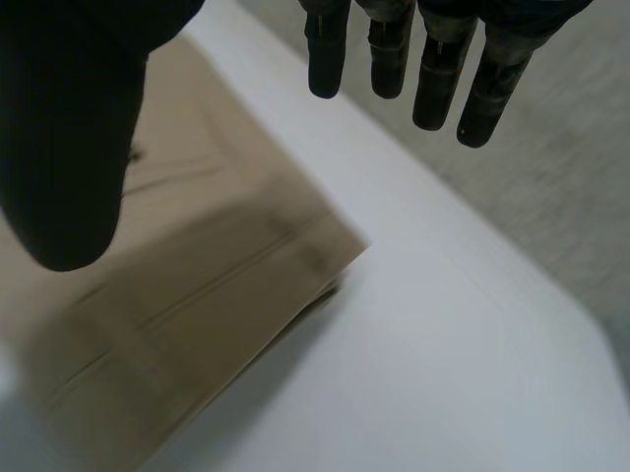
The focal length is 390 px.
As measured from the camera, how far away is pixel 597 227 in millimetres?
571

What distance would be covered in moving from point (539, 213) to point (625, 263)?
0.449ft

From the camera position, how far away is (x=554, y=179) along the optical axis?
1.881 ft

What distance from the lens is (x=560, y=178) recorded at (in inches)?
22.38

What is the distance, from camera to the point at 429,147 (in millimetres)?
618

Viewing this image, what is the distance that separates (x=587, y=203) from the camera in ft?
1.85

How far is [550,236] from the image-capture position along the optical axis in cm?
60.5

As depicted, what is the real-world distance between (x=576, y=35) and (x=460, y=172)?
226 millimetres

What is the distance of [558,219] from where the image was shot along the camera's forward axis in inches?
23.31

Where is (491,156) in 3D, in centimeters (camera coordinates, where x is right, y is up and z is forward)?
(28.1, 11.9, 60.3)

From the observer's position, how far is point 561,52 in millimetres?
482

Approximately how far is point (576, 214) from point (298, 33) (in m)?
0.54

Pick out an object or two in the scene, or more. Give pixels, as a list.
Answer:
- shorts (168, 325)
- table (453, 374)

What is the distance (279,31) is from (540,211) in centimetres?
53.1

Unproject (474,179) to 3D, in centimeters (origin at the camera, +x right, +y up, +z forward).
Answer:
(26.2, 8.6, 62.0)
